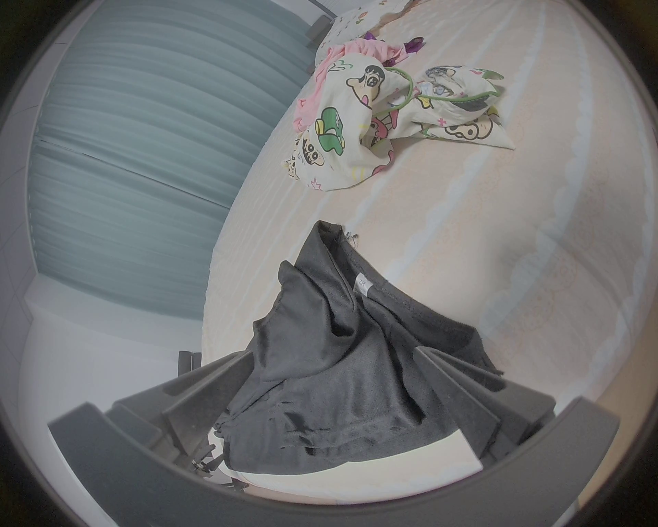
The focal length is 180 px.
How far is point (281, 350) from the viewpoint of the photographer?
0.636 feet

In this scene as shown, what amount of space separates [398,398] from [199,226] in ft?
6.17

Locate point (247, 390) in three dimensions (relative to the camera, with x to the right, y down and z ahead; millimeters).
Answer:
(-139, 219, 250)

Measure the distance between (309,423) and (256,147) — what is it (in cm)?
165.2

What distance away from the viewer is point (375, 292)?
0.15 meters

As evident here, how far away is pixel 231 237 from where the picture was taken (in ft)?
2.38

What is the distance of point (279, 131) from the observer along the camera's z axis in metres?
0.76

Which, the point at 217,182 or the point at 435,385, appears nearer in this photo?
the point at 435,385

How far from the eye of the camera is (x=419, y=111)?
4.62 inches

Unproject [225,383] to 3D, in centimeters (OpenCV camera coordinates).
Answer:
(-4.6, 5.3, 6.3)

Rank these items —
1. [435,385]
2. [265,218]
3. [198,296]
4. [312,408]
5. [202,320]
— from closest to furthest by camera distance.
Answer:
[435,385]
[312,408]
[265,218]
[198,296]
[202,320]

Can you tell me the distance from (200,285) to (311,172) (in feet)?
7.25

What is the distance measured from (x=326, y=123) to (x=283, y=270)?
170mm

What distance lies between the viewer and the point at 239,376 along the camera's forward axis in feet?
0.24

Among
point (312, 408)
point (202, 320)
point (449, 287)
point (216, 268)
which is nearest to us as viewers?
point (449, 287)

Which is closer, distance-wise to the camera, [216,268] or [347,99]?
[347,99]

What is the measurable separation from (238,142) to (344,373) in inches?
64.25

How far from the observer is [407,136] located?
0.15 meters

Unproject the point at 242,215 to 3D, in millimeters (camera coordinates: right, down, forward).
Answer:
(-361, -202, 688)

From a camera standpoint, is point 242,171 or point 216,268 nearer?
point 216,268

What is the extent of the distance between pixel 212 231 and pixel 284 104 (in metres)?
1.29

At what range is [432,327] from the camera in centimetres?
10.4

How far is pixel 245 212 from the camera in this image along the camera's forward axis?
0.65 metres
